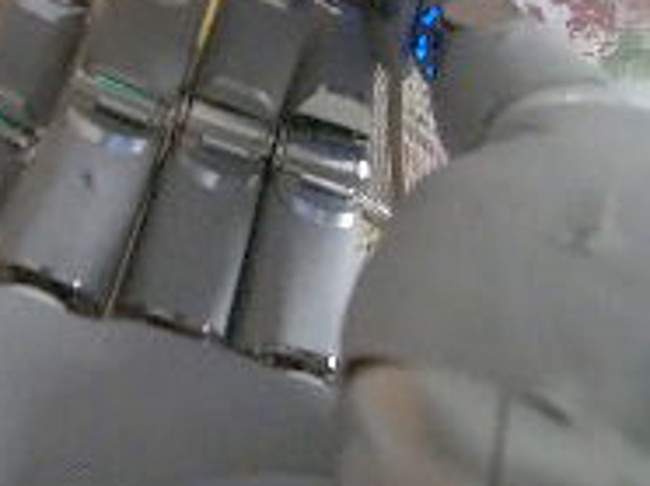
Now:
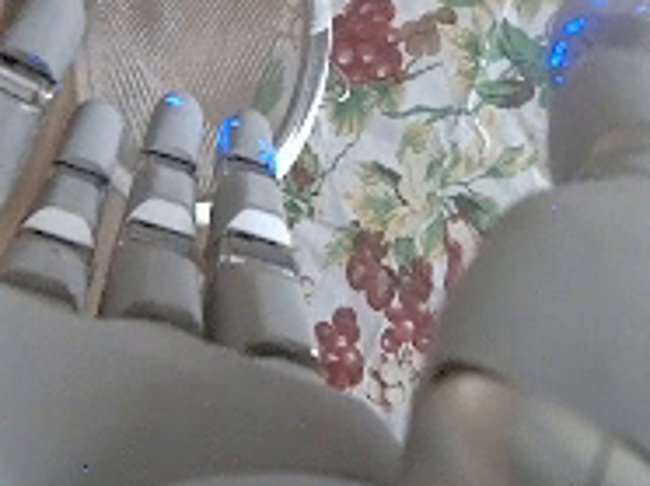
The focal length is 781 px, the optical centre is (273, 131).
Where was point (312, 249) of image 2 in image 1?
out of view
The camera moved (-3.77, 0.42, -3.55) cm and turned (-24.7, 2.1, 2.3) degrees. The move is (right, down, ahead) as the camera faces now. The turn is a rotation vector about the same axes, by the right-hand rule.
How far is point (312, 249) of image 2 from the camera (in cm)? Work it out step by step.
Same point in image 1: out of view, so can't triangulate
Depth by eye: about 65.2 cm
